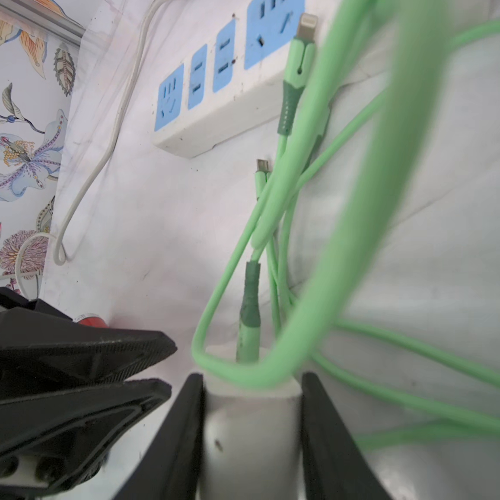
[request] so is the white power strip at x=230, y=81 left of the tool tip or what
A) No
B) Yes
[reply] B
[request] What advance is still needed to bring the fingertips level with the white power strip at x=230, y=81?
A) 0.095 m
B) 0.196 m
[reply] A
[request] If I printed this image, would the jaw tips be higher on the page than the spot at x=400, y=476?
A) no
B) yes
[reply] B
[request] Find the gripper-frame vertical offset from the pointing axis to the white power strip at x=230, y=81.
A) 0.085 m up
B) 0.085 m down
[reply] A
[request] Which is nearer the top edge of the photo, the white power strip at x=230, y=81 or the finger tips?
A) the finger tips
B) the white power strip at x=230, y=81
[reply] B
